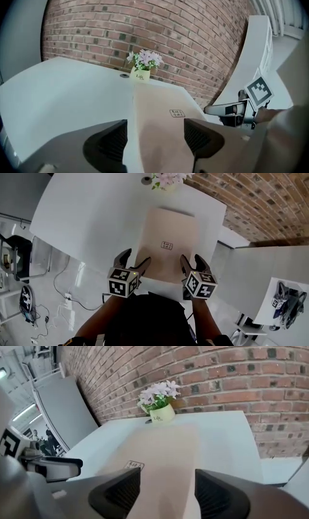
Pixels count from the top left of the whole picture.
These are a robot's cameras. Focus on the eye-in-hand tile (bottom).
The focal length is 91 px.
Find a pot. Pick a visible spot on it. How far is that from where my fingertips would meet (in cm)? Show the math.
Where the fingertips would meet: at (160, 467), depth ≈ 10.7 cm
Pot: at (161, 414), depth ≈ 42.6 cm
Ahead = object depth − fingertip depth = 42.6 − 10.7 = 31.9 cm
Right of the fingertips ≈ -1.6 cm
Down from the fingertips ≈ -10.4 cm
Straight-line distance = √(ahead² + right² + down²) = √(31.9² + (-1.6)² + (-10.4)²) = 33.6 cm
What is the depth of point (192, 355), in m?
0.324
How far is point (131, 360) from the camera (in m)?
0.449
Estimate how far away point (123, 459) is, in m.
0.303
